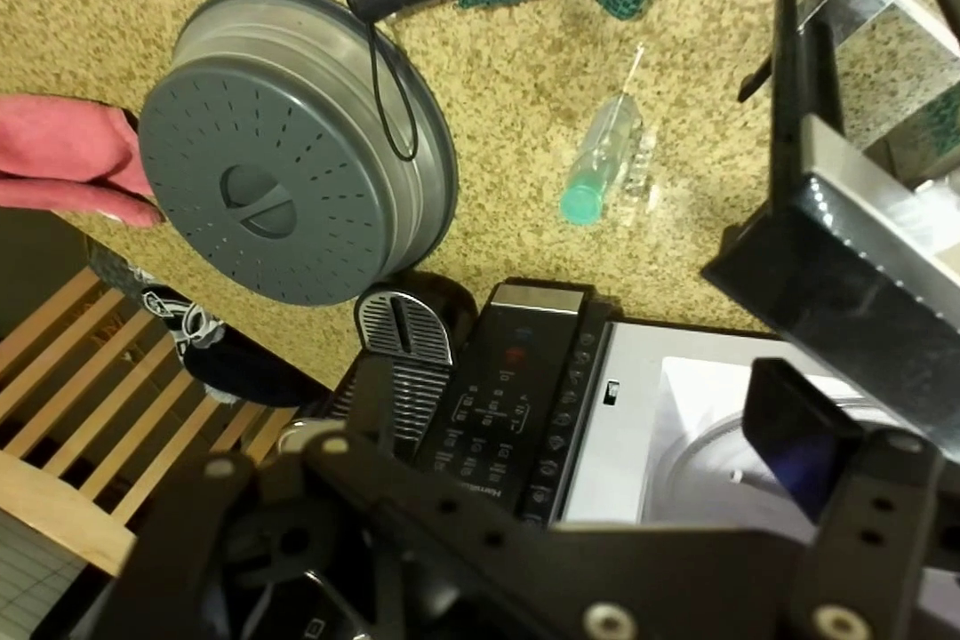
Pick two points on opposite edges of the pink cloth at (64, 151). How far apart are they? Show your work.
True size ≈ 11.2 cm
Endpoints: (56, 211), (73, 99)
Apparent size = √((73 - 56)² + (211 - 99)²) = 113 px
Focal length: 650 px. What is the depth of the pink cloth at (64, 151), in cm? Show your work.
Distance from the camera = focal length × true size / apparent size = 650 × 11.2 / 113 = 64.4 cm
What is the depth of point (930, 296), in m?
0.139
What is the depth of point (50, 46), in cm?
57.9
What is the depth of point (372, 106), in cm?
45.0
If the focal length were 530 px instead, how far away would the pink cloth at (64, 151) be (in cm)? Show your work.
Distance from the camera = focal length × true size / apparent size = 530 × 11.2 / 113 = 52.5 cm
